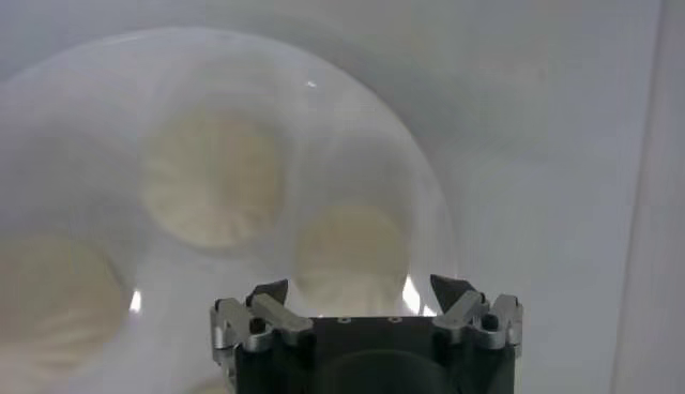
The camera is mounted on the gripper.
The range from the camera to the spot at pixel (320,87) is 8.6 in.
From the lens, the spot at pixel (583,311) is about 12.1 in away.
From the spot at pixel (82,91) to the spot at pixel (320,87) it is 5.1 in.
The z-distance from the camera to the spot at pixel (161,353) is 8.5 in.
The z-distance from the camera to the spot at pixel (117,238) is 8.1 in.
